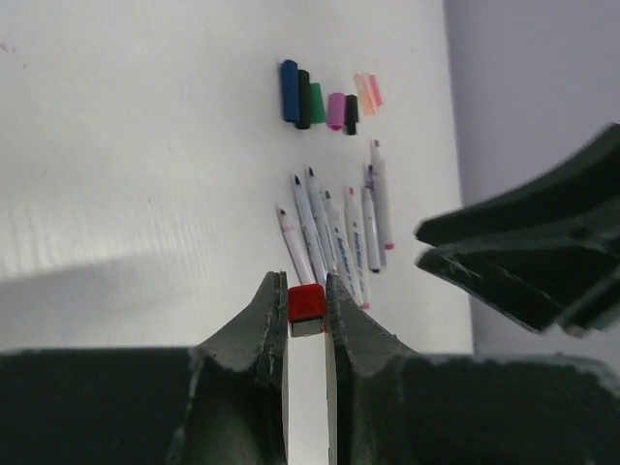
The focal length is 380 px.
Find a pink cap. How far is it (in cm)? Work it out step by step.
Location: (336, 102)
Edges: (335, 130), (337, 93)
Size in pixels = √((337 - 335)² + (130 - 93)²) = 37 px
True size ≈ 3.2 cm
Depth = focal length × true size / size in pixels = 380 × 3.2 / 37 = 32.9 cm
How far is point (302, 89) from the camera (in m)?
0.278
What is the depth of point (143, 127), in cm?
18.7
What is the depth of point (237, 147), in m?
0.237
